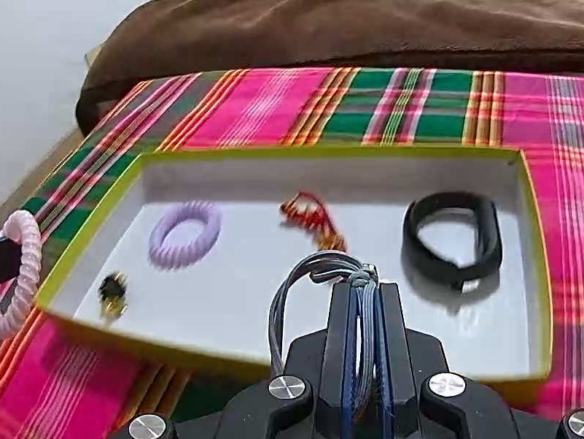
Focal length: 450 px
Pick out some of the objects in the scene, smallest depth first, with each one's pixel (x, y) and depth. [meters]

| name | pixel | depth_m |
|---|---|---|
| black wristband | [435, 269] | 0.227 |
| white shallow box | [209, 315] | 0.234 |
| black gold hair claw | [111, 291] | 0.240 |
| purple coiled hair tie | [163, 256] | 0.265 |
| red string bracelet | [305, 210] | 0.287 |

